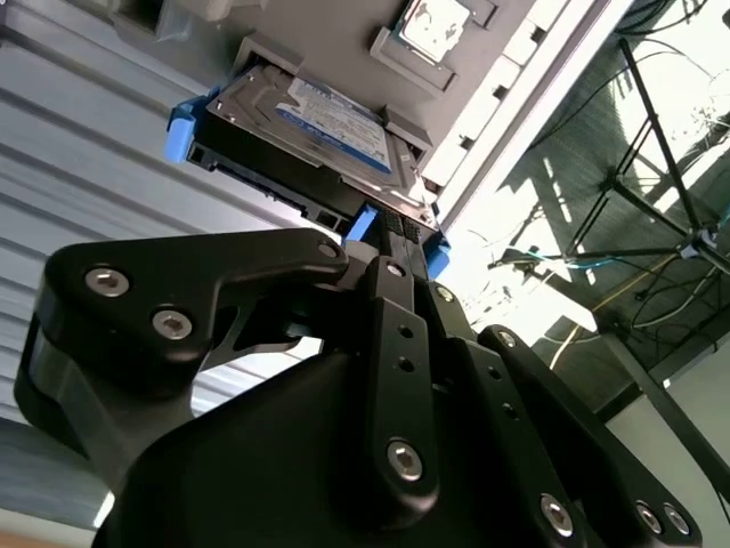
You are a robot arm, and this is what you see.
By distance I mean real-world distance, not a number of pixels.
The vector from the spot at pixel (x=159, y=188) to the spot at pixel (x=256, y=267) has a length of 28.0 centimetres.
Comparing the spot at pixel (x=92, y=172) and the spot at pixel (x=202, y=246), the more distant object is the spot at pixel (x=92, y=172).
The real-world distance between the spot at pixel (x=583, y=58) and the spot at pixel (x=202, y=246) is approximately 30.2 centimetres.
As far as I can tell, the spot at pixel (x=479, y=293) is 139.7 centimetres from the camera.
